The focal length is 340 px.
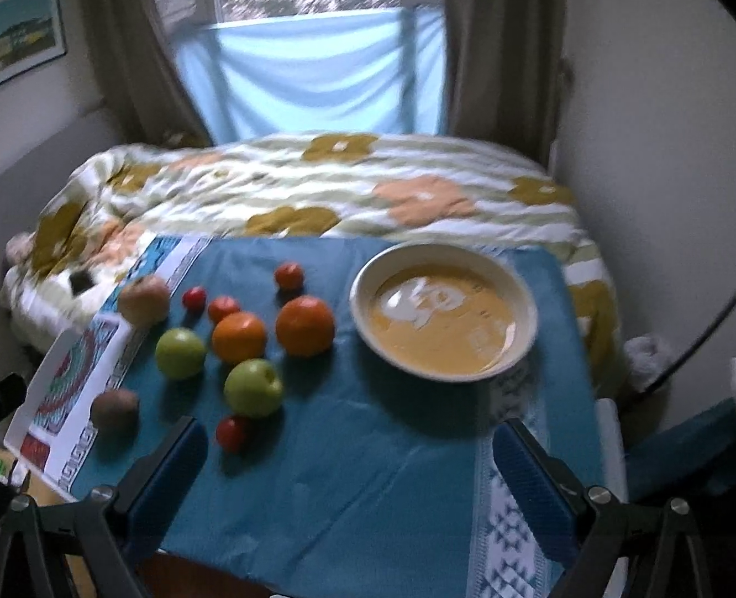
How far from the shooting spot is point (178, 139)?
145.5 cm

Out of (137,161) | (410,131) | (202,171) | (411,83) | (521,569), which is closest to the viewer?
(521,569)

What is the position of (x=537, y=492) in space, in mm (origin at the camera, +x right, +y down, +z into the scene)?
(48, 51, 73)

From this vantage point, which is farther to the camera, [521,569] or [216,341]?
[216,341]

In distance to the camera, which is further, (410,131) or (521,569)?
(410,131)

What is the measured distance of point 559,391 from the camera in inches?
11.84

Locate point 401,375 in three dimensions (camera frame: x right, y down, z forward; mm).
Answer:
(34, 75, 325)

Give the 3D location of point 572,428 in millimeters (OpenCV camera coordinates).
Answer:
(202, 120, 268)

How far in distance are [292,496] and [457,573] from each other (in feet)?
0.494

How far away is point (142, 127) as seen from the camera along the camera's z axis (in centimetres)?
137.7

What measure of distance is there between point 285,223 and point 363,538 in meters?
0.784

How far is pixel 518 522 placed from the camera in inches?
8.54

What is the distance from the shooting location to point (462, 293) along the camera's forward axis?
15.60 inches

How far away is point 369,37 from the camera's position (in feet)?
3.982

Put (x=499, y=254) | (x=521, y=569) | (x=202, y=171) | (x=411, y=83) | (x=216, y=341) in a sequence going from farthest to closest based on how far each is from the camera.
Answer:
(x=411, y=83) > (x=202, y=171) > (x=499, y=254) > (x=216, y=341) > (x=521, y=569)

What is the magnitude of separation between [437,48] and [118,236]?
1.527 meters

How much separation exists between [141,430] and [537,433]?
0.396 meters

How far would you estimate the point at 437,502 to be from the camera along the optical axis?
0.236 metres

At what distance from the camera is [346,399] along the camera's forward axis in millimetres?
307

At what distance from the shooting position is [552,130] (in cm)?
119.3

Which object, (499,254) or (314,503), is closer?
(314,503)

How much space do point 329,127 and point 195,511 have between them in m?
1.683
